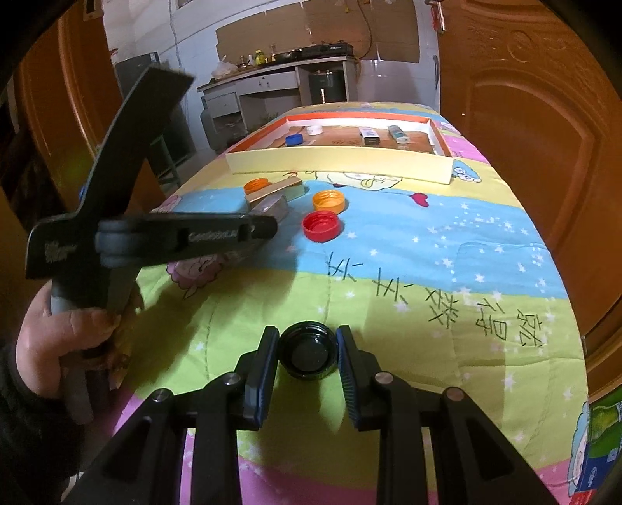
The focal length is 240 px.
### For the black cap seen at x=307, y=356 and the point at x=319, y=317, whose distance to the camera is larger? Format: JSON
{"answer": "point at x=319, y=317"}

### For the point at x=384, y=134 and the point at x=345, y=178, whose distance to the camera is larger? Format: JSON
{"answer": "point at x=384, y=134"}

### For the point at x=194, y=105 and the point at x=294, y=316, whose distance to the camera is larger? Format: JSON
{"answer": "point at x=194, y=105"}

